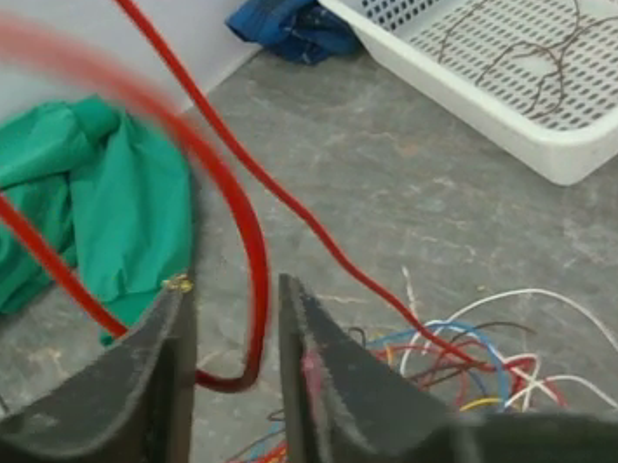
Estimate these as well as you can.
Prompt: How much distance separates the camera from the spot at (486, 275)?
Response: Looks like 56 cm.

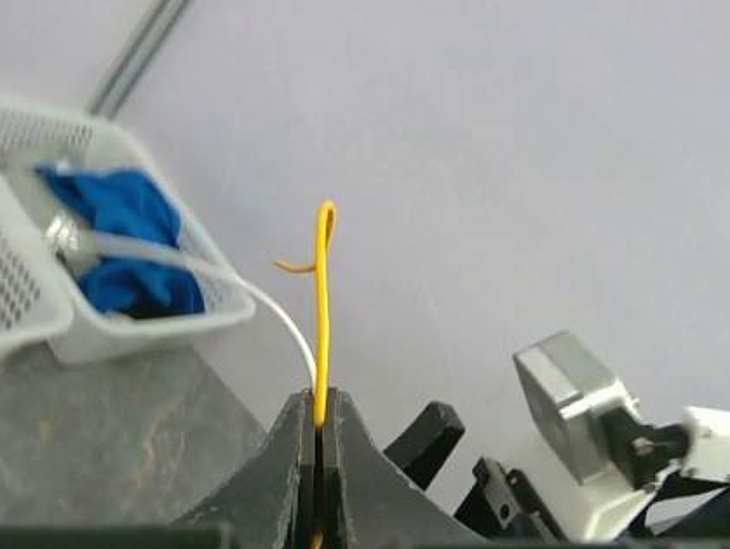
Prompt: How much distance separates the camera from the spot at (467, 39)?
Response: Looks like 75 cm.

